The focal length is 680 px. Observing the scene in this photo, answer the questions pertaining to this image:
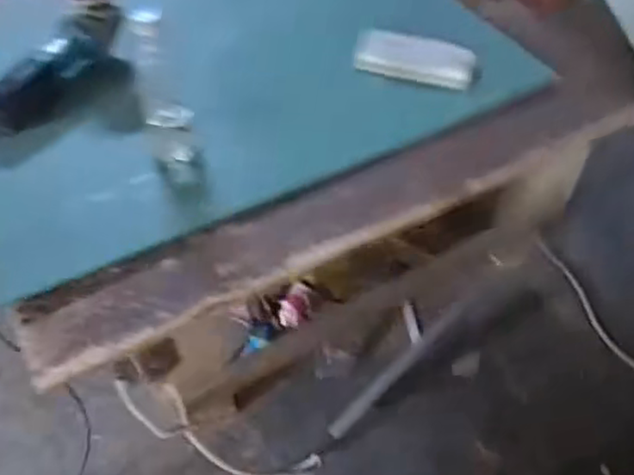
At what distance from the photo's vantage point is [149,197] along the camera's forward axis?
0.82m

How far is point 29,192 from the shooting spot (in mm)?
815

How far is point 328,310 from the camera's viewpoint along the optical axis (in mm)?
1573

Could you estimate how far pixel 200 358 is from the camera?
4.089 ft

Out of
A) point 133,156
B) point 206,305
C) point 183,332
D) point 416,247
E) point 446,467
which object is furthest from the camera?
point 416,247

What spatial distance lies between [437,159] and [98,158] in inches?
16.67

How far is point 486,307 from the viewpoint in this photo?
1618 millimetres

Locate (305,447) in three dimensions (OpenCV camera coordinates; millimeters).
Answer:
(-24, 438, 1408)

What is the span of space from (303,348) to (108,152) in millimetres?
783

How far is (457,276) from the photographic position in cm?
161.4

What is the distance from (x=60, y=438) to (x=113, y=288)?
0.79 meters

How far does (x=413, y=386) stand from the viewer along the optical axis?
153.7cm

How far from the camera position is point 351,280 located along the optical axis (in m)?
1.58

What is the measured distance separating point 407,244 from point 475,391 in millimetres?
368

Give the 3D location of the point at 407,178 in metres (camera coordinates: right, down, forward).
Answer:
(0.111, -0.073, 0.836)

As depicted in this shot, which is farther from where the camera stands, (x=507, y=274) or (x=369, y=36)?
(x=507, y=274)

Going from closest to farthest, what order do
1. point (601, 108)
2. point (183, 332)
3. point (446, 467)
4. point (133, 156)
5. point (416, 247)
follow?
point (133, 156) < point (601, 108) < point (183, 332) < point (446, 467) < point (416, 247)

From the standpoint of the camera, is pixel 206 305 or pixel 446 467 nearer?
pixel 206 305

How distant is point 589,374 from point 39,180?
1228 millimetres

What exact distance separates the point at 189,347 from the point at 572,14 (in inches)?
33.76

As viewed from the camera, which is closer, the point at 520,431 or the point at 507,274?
the point at 520,431

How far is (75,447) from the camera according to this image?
1369 millimetres

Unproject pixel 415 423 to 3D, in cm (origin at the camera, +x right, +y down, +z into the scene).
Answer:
(21.8, 41.2, 149.8)
